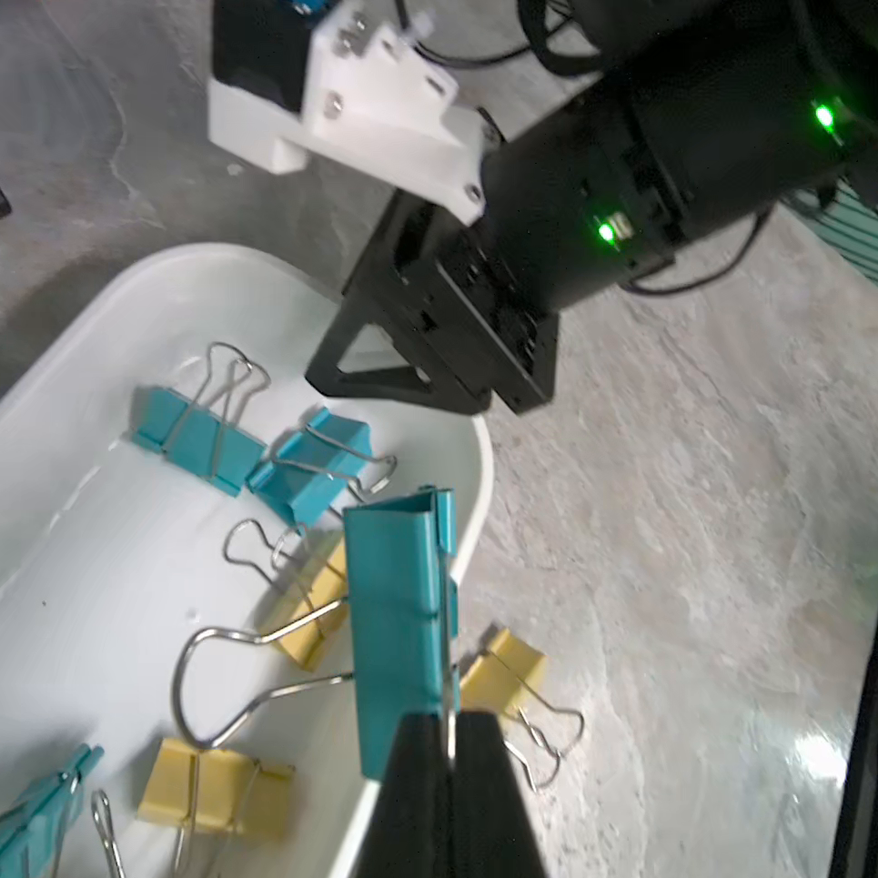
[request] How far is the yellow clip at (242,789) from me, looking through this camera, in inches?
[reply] Around 9.0 inches.
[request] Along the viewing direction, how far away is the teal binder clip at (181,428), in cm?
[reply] It's about 26.4 centimetres away.
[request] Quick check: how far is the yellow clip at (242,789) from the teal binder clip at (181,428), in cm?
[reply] Roughly 13.5 centimetres.
